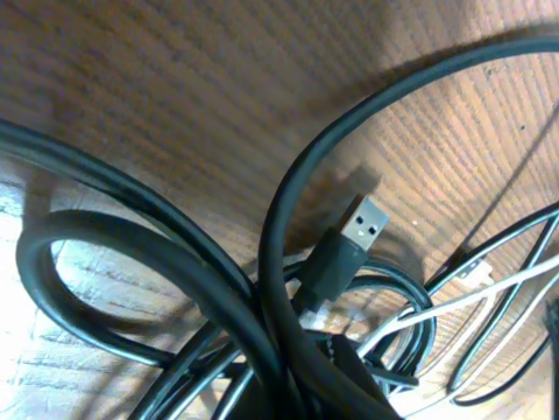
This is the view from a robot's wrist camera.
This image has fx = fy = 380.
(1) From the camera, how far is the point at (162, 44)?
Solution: about 6.7 cm
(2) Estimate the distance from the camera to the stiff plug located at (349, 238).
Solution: about 10.7 cm
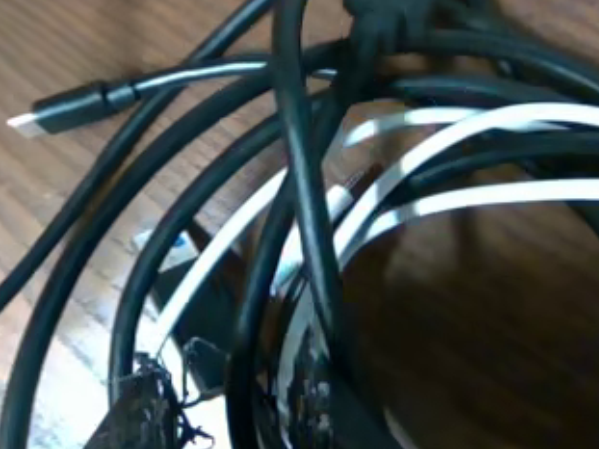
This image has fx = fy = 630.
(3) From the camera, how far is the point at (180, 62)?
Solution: about 14.6 cm
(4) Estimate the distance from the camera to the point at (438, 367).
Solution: about 13.0 cm
